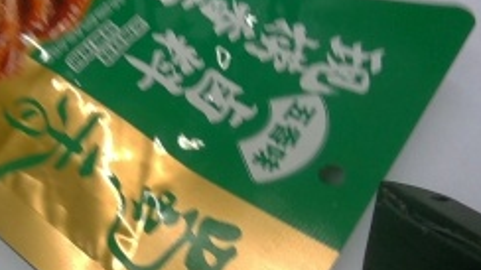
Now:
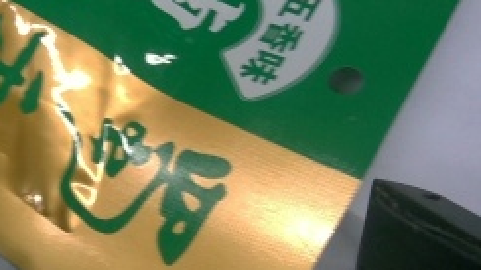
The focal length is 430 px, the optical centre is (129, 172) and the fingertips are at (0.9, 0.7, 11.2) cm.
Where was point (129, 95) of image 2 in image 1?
[165, 170]
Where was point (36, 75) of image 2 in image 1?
[92, 148]
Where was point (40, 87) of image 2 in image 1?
[95, 157]
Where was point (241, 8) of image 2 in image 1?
[254, 110]
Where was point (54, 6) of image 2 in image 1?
[109, 95]
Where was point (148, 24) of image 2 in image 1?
[182, 115]
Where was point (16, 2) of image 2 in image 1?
[79, 88]
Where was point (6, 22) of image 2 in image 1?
[71, 103]
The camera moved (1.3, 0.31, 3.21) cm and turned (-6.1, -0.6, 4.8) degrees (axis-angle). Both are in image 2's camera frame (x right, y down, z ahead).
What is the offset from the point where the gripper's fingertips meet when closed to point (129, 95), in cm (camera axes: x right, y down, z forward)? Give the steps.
Match in image 1: (165, 170)
Lens distortion: small
Corrected for the turn = (165, 170) rotated by (6.1, 0.6, -4.8) degrees = (168, 121)
Parallax in x = 168 - 129 = 39 px
Pixels from centre = 168 - 129 = 39 px
Depth = (focal length * move right - pixels from centre * move ahead) / parallax = (430 * 1.3 - 39 * 3.21) / 39 = (559 - 125.19) / 39 = 433.81 / 39 = 11.1 cm
Right of the camera = (x - centre x) * depth / focal length = (129 - 129) * 11.1 / 430 = 0.0 cm
Down from the camera = (y - centre y) * depth / focal length = (95 - 172) * 11.1 / 430 = -2.0 cm
From the fingertips = (right, down, depth) - fingertips = (0.0, -2.0, 11.1) - (0.9, 0.7, 11.2) = (-0.9, -2.7, -0.1) cm
Between the fingers? no
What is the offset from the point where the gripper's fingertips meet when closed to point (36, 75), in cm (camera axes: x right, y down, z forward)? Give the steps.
Match in image 1: (92, 148)
Lens distortion: small
Corrected for the turn = (92, 148) rotated by (6.1, 0.6, -4.8) degrees = (92, 105)
Parallax in x = 92 - 36 = 56 px
Pixels from centre = 92 - 129 = -37 px
Depth = (focal length * move right - pixels from centre * move ahead) / parallax = (430 * 1.3 - (-37) * 3.21) / 56 = (559 - (-118.77)) / 56 = 677.77 / 56 = 12.1 cm
Right of the camera = (x - centre x) * depth / focal length = (36 - 129) * 12.1 / 430 = -2.6 cm
Down from the camera = (y - centre y) * depth / focal length = (75 - 172) * 12.1 / 430 = -2.7 cm
From the fingertips = (right, down, depth) - fingertips = (-2.6, -2.7, 12.1) - (0.9, 0.7, 11.2) = (-3.5, -3.4, 0.9) cm
Between the fingers? no
